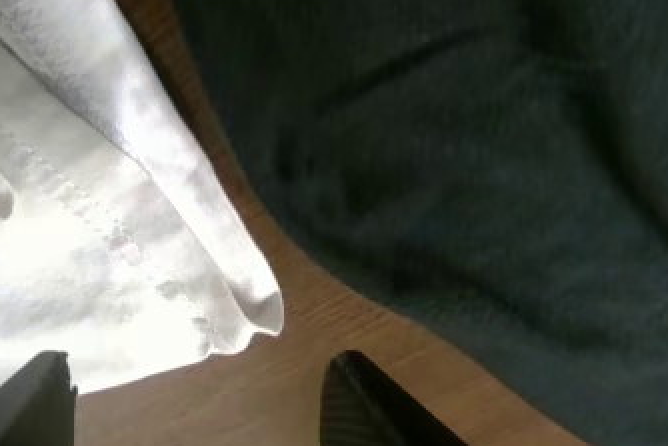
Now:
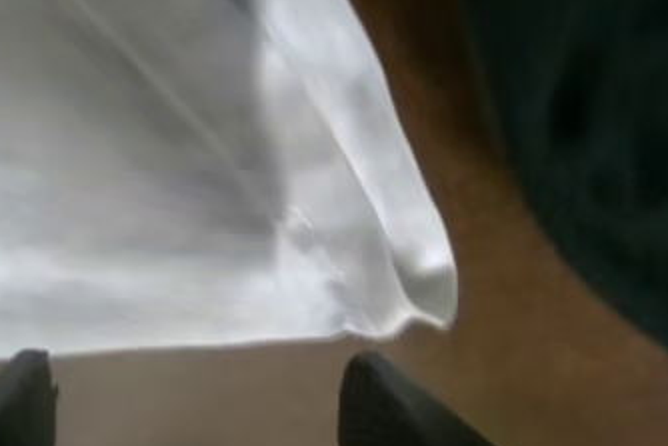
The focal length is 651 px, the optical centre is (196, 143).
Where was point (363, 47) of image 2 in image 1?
[186, 144]
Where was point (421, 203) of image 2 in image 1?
[244, 246]
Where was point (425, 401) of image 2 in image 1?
on the gripper
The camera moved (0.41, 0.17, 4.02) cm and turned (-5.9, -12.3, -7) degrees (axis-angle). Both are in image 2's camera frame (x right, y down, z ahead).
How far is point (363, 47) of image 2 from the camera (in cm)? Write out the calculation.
Match in image 1: (186, 144)
Lens distortion: small
Without the rotation = (186, 144) rotated by (5.9, 12.3, 7) degrees = (332, 83)
Parallax in y = 83 − 47 = 36 px
Pixels from centre = 83 − 143 = -60 px
Depth = (focal length × move down − pixels from centre × move ahead) / parallax = (651 × 0.17 − (-60) × 4.02) / 36 = (110.67 − (-241.2)) / 36 = 351.87 / 36 = 9.8 cm
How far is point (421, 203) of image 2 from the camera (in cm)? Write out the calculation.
Match in image 1: (244, 246)
Lens distortion: small
Without the rotation = (244, 246) rotated by (5.9, 12.3, 7) degrees = (378, 195)
Parallax in x = 378 − 421 = -43 px
Pixels from centre = 378 − 196 = 182 px
Depth = (focal length × move right − pixels from centre × move ahead) / parallax = (651 × 0.41 − 182 × 4.02) / (-43) = (266.91 − 731.64) / (-43) = -464.73 / (-43) = 10.8 cm
